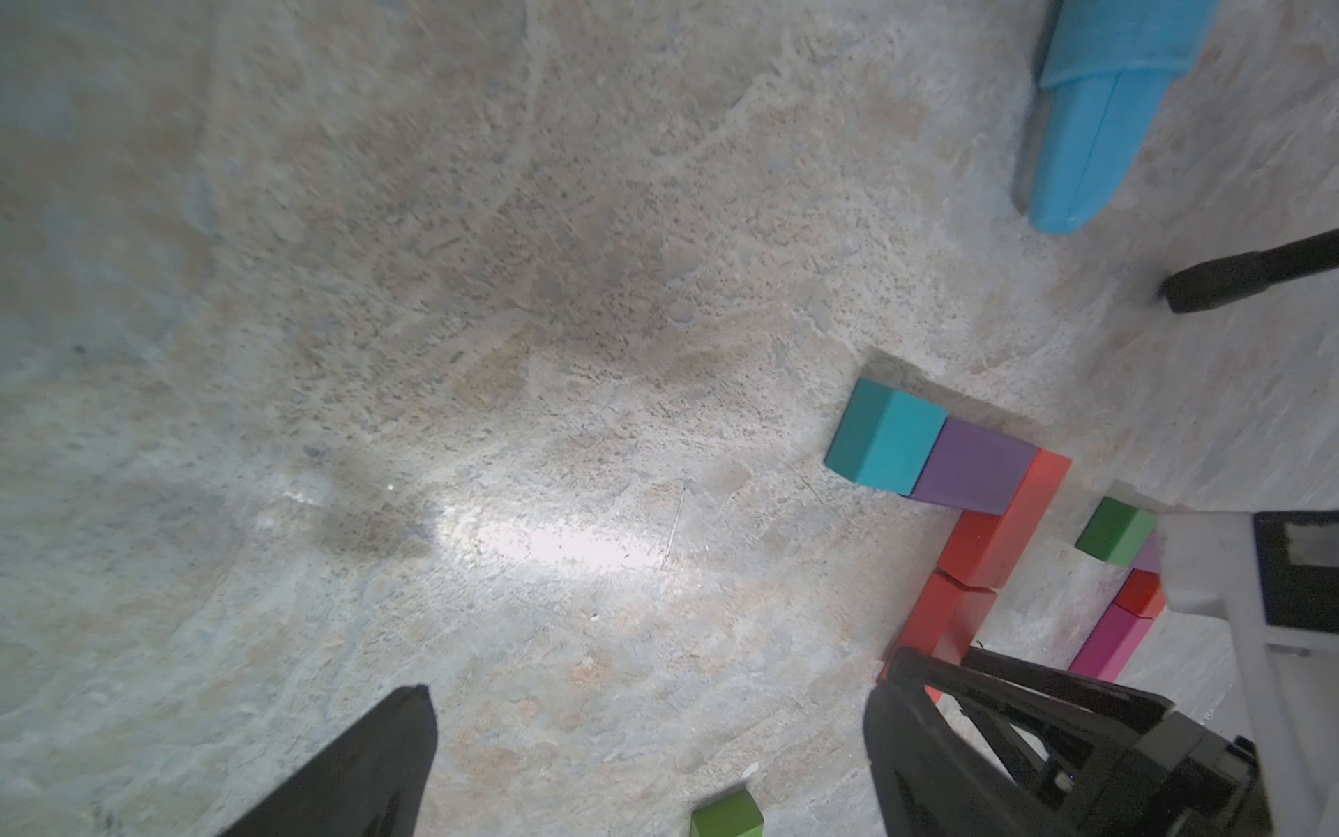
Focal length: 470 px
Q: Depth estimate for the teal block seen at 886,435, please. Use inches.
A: 5.7 in
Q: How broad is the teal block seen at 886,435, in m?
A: 0.032 m
